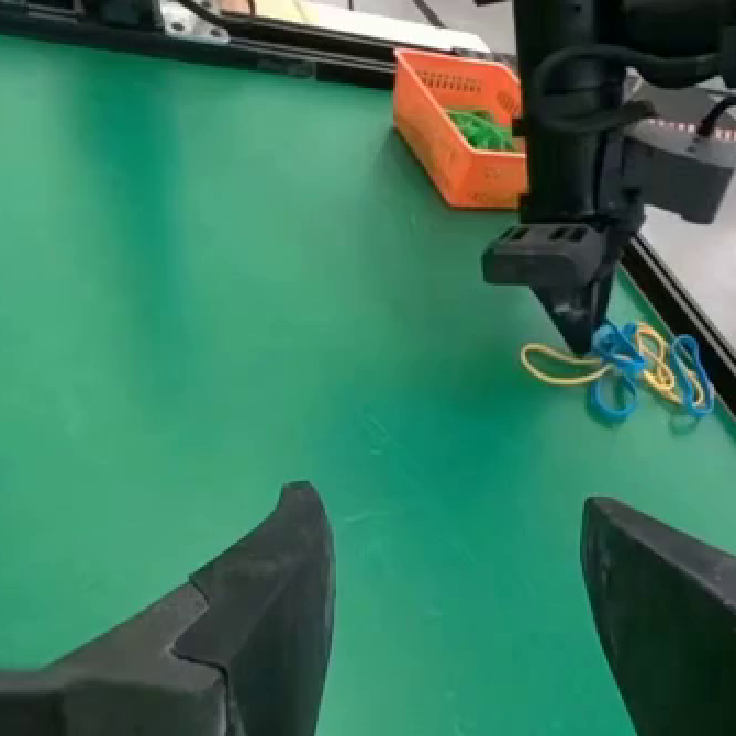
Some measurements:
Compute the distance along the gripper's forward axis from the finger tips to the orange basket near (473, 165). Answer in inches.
17.5 inches.

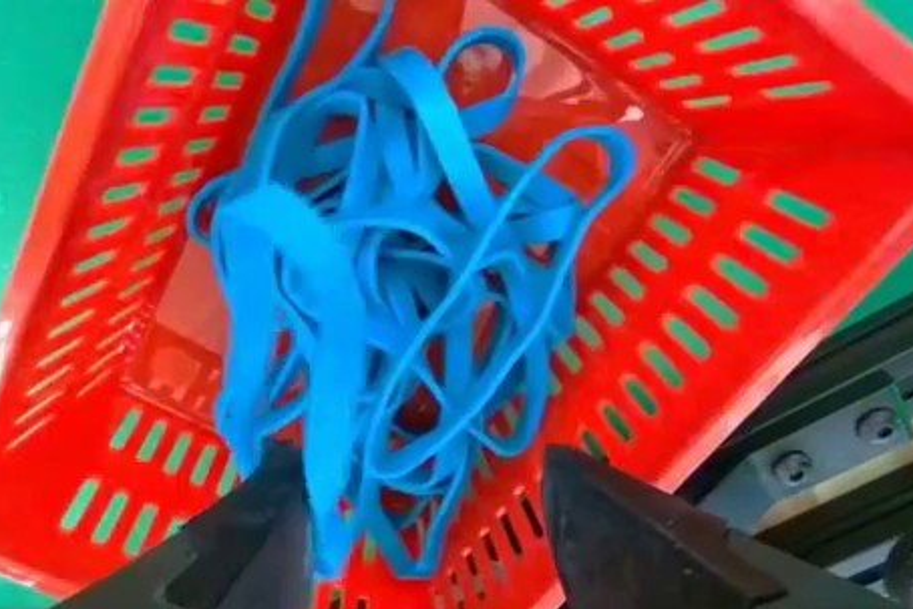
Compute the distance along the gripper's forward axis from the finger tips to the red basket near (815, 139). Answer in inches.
0.7 inches.

